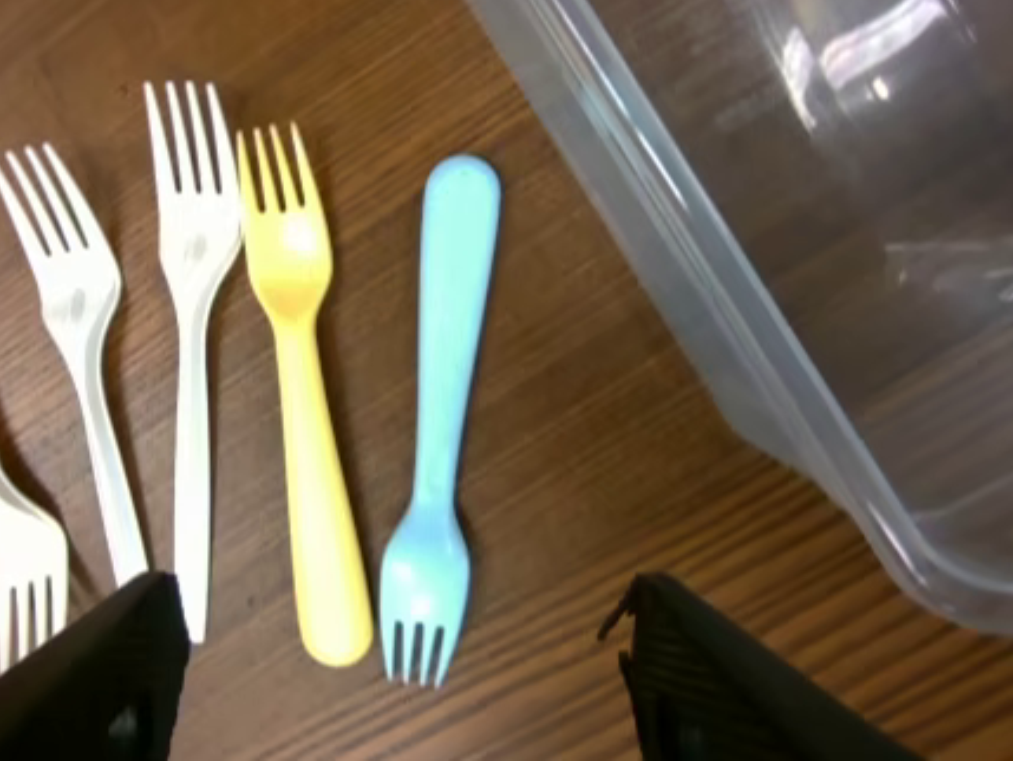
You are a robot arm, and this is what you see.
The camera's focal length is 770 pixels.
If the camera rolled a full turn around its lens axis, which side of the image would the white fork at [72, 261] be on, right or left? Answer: Left.
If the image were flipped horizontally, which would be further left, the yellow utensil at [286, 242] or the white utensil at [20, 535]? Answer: The yellow utensil.
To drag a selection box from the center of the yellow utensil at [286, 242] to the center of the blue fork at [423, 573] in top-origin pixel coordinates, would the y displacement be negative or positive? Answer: Positive.
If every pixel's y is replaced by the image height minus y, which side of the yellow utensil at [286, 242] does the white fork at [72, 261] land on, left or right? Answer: Left.
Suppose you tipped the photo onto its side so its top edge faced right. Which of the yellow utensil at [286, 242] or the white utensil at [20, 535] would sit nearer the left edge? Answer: The white utensil.
